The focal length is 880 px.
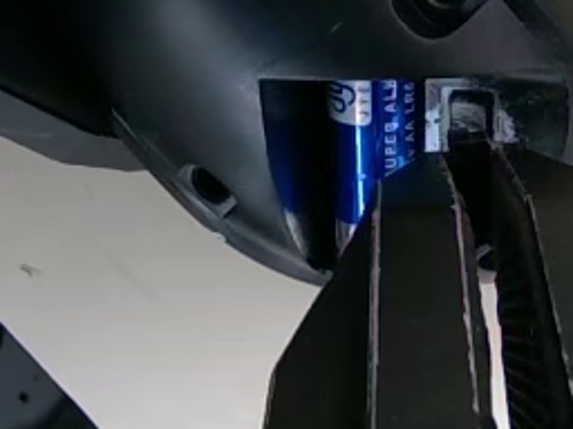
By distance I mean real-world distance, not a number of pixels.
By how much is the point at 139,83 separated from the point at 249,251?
0.03 m

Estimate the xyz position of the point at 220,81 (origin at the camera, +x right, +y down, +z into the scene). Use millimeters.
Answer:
(-8, -16, 105)

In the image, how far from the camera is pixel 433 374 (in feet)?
0.21

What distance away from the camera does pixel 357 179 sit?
0.375 ft

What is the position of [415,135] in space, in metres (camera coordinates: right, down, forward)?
(0.016, -0.010, 0.110)

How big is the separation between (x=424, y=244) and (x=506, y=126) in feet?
0.11

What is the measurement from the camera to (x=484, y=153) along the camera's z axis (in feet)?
0.35

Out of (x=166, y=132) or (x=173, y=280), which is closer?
(x=166, y=132)

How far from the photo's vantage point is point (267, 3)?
0.10 m

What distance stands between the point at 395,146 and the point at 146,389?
0.09 meters

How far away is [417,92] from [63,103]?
1.86 inches

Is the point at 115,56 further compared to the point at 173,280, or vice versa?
the point at 173,280

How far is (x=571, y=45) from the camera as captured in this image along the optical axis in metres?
0.10

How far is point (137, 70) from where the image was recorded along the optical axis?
0.11m

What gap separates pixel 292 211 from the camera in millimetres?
113

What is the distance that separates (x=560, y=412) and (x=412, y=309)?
1.3cm

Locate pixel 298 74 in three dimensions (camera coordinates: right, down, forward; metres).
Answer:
(0.001, -0.016, 0.101)

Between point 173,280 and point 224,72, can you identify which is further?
point 173,280

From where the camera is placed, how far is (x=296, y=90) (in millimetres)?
108

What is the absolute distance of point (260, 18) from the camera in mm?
100
